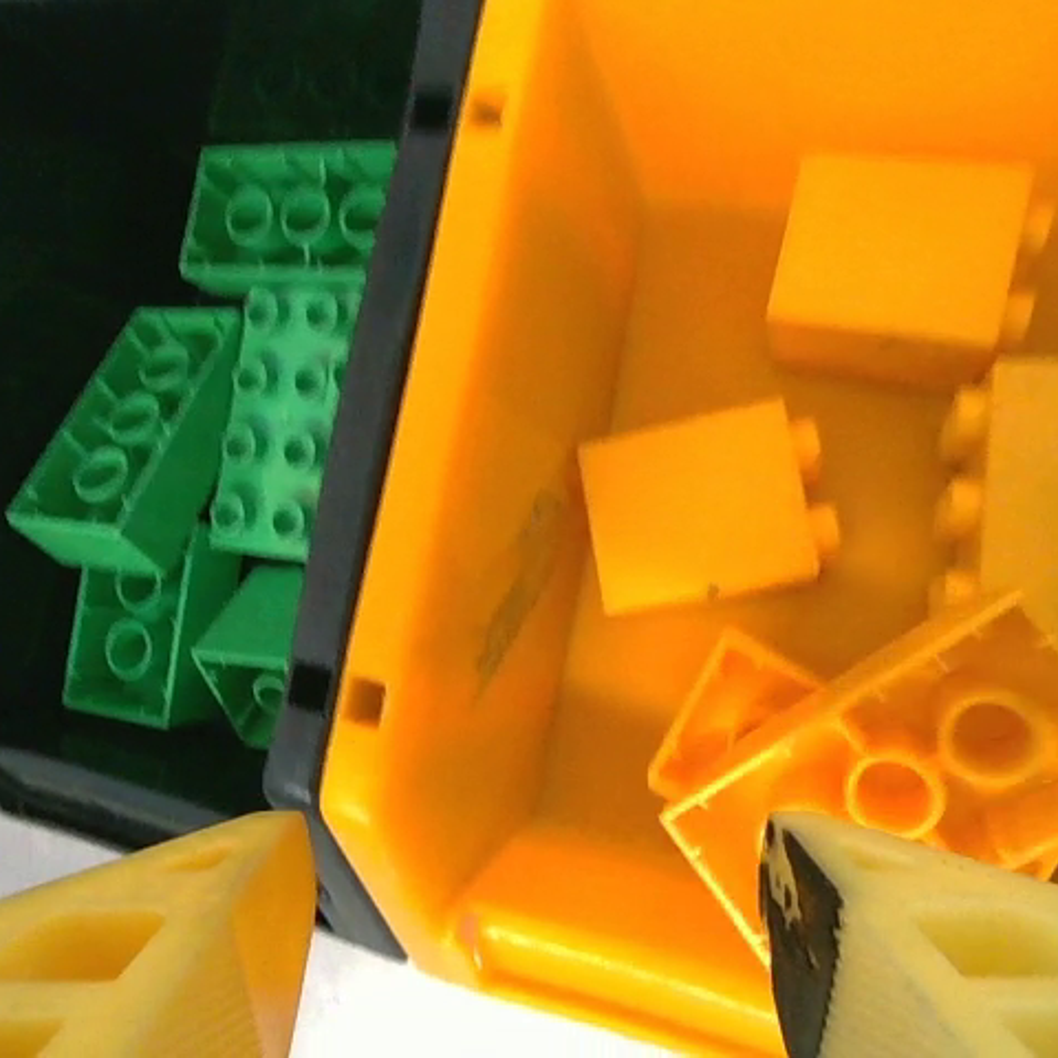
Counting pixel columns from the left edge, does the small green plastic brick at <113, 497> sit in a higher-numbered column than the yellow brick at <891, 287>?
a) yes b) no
b)

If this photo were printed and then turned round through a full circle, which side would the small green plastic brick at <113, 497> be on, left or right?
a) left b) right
a)

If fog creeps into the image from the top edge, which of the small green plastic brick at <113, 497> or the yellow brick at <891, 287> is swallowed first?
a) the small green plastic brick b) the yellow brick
b)

